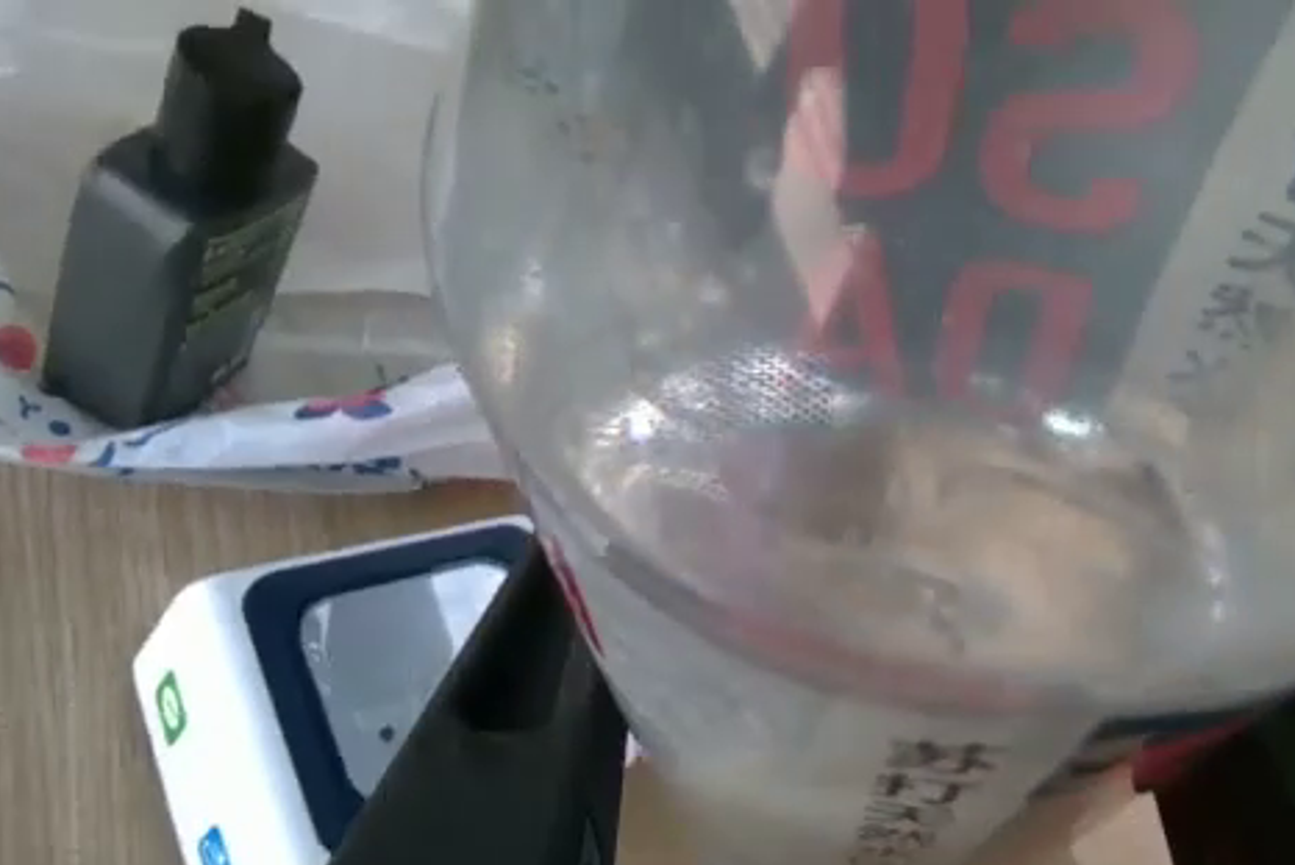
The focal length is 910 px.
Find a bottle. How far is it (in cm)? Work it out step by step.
Location: (195, 190)
Endpoints: (85, 183), (286, 256)
Size in pixels = √((286 - 85)² + (256 - 183)²) = 214 px
Actual size ≈ 6.1 cm
Depth = focal length × actual size / size in pixels = 910 × 6.1 / 214 = 25.9 cm
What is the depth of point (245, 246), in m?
0.275
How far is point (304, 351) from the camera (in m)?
0.365
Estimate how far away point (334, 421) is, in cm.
28.7
